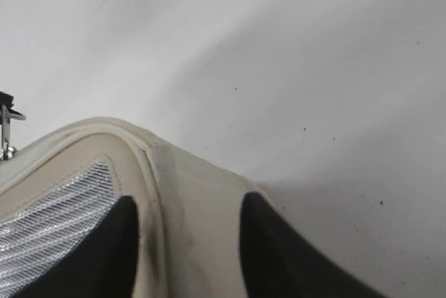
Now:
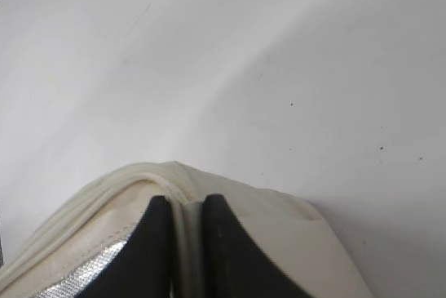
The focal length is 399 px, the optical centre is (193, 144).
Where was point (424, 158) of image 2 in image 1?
[344, 149]
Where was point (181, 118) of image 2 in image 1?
[151, 102]
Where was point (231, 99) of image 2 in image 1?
[196, 88]
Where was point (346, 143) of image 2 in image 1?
[287, 133]
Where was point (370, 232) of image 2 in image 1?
[297, 206]
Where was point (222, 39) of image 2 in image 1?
[194, 35]
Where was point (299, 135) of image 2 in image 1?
[250, 124]
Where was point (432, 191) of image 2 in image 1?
[347, 176]
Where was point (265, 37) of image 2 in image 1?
[231, 38]
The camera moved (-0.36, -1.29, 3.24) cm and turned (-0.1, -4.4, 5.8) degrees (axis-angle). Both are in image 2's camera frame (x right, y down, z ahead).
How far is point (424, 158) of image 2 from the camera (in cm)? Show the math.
Match in image 1: (344, 149)
Lens distortion: small
Without the rotation = (344, 149) rotated by (0.1, 4.4, -5.8) degrees = (380, 131)
Parallax in x = 380 - 424 = -44 px
Pixels from centre = 380 - 193 = 187 px
Depth = (focal length × move right - pixels from centre × move ahead) / parallax = (399 × (-0.36) - 187 × 3.24) / (-44) = (-143.64 - 605.88) / (-44) = -749.52 / (-44) = 17.0 cm
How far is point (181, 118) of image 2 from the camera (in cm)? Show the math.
Match in image 1: (151, 102)
Lens distortion: small
Without the rotation = (151, 102) rotated by (0.1, 4.4, -5.8) degrees = (178, 104)
Parallax in y = 104 - 118 = -14 px
Pixels from centre = 104 - 144 = -40 px
Depth = (focal length × move down - pixels from centre × move ahead) / parallax = (399 × (-1.29) - (-40) × 3.24) / (-14) = (-514.71 - (-129.6)) / (-14) = -385.11 / (-14) = 27.5 cm
